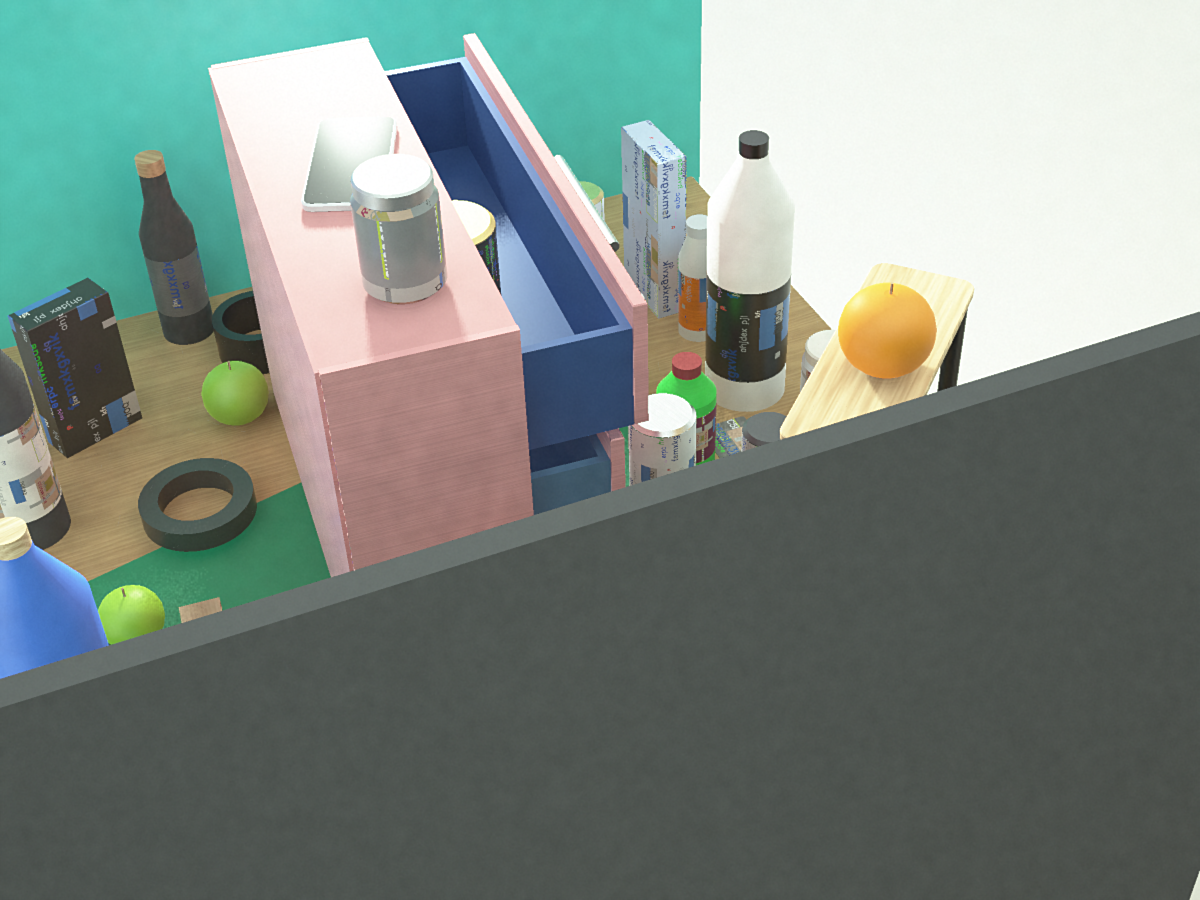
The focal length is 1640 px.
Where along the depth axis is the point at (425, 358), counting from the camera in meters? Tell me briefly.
Depth: 1.22 m.
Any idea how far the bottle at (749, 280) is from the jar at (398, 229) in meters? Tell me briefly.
Looks like 0.55 m.
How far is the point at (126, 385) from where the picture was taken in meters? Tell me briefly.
Approximately 1.76 m.
